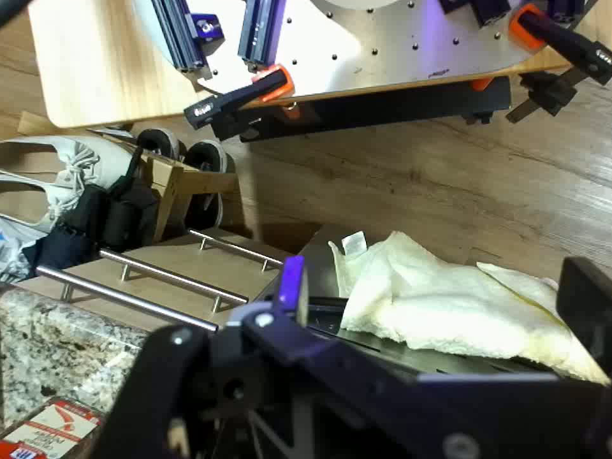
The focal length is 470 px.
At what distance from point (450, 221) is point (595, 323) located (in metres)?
1.173

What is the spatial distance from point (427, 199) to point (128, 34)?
95.9 cm

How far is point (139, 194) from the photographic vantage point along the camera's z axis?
0.819 meters

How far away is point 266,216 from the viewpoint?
1.330m

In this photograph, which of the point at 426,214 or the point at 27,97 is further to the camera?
the point at 27,97

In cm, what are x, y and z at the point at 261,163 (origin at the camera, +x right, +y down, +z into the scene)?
(-12.3, -18.4, 131.8)

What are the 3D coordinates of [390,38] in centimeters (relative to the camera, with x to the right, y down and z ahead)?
(7.2, -16.3, 39.5)

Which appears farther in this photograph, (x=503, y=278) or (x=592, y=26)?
(x=503, y=278)

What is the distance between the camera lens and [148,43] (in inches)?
17.67

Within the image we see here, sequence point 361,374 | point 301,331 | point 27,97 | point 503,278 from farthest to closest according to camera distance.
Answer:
point 27,97
point 503,278
point 301,331
point 361,374

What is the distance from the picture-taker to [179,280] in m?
0.656

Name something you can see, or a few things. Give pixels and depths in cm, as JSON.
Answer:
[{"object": "towel", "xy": [447, 306], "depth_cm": 41.1}]

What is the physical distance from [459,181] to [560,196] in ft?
0.902

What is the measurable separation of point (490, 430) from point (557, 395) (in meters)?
0.020

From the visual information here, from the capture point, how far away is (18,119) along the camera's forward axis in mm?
1443

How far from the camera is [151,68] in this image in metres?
0.450

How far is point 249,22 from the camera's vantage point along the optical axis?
40.5 cm

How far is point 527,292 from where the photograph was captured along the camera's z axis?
450 mm
